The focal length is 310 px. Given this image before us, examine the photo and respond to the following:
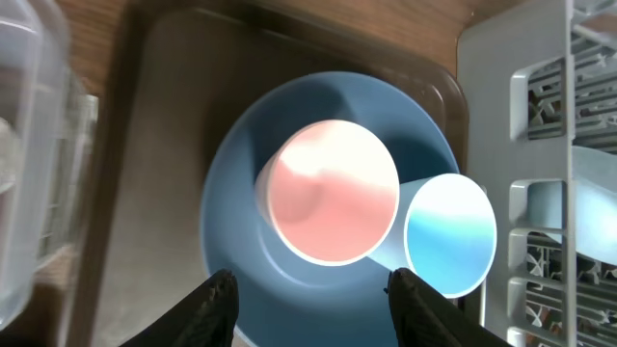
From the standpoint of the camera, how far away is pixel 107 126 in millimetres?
191

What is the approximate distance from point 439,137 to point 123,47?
0.764 feet

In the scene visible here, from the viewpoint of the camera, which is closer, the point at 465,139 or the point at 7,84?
the point at 7,84

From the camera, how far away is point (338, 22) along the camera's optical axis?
0.889ft

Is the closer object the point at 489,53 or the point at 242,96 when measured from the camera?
the point at 242,96

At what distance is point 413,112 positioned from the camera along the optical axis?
24.0 cm

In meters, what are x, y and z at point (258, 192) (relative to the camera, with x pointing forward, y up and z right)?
(0.192, -0.011, -0.032)

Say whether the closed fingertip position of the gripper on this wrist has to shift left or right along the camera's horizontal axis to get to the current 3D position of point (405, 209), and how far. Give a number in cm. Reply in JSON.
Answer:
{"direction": "right", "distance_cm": 5.6}

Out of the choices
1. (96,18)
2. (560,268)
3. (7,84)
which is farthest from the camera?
(560,268)

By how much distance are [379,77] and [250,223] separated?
17.3cm

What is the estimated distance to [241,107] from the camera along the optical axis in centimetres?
23.4

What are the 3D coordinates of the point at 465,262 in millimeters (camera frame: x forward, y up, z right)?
(209, -59, 103)

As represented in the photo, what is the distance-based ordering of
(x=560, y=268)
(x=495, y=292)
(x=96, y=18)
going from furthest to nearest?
(x=495, y=292) > (x=560, y=268) > (x=96, y=18)

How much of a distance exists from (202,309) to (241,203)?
0.492ft

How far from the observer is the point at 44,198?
11.1cm

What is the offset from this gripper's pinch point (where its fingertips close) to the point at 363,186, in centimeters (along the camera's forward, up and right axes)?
(9.1, 2.6, 3.2)

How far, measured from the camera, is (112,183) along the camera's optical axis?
0.642ft

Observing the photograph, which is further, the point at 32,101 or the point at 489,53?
the point at 489,53

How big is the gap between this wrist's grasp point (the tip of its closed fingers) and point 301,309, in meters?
0.155

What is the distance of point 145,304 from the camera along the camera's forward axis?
203 millimetres

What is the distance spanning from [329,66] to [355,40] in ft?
0.110

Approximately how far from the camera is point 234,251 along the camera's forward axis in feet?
0.692

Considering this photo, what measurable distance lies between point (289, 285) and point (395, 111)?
0.514ft

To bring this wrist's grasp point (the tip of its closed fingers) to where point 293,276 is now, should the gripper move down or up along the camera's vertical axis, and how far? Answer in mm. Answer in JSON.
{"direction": "down", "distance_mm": 44}

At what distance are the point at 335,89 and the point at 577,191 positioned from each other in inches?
7.84

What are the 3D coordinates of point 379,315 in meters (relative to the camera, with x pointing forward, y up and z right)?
(0.244, -0.111, 0.054)

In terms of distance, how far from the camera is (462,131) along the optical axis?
12.10 inches
